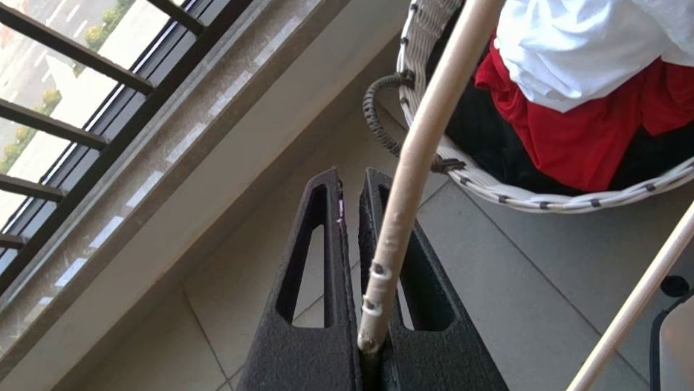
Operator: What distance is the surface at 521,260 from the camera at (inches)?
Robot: 31.0in.
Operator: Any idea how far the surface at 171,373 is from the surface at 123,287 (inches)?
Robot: 9.4in.
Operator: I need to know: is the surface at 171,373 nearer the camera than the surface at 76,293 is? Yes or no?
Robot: No.
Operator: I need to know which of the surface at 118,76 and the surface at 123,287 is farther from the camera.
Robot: The surface at 123,287.
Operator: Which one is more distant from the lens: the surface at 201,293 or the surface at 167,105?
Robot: The surface at 201,293.
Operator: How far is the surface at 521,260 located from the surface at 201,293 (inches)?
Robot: 26.3in.
